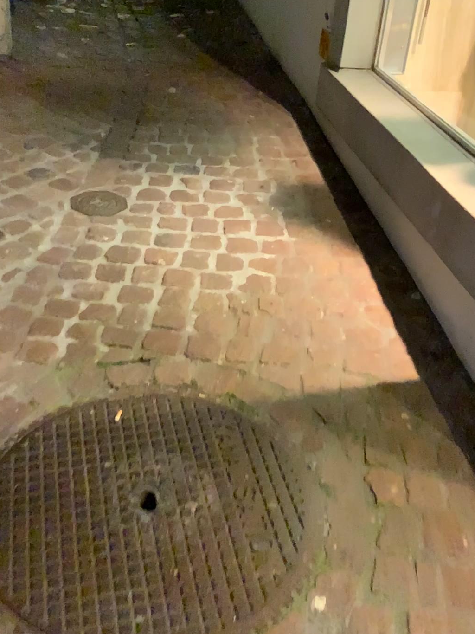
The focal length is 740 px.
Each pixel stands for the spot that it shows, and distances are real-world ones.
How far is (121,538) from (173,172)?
5.61 feet

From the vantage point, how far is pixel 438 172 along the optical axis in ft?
6.88

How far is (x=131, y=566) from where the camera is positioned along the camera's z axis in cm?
140

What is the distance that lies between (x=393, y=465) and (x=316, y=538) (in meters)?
0.29

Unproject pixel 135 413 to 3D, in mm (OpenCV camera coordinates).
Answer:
(-245, 231, 1769)

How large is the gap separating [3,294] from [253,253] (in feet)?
2.60

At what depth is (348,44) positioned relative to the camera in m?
2.96

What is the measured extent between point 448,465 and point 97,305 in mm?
1050

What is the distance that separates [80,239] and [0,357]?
63cm

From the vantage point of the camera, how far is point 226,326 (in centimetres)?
207

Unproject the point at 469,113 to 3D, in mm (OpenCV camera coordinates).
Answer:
(1050, -918, 3374)

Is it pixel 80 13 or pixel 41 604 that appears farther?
pixel 80 13

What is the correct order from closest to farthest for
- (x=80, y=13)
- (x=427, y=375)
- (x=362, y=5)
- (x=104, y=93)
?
(x=427, y=375), (x=362, y=5), (x=104, y=93), (x=80, y=13)

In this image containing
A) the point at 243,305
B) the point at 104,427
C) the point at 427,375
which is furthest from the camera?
the point at 243,305

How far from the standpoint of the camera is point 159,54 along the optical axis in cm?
413

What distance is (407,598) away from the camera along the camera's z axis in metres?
1.38

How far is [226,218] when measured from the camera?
102 inches

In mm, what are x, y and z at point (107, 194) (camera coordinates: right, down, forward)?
(-465, -440, 2657)

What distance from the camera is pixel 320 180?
2.90 m

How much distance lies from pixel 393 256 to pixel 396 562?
1208 millimetres

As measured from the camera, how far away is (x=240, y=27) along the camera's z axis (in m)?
4.63

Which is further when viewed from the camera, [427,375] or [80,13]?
[80,13]

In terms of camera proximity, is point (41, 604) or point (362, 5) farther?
point (362, 5)
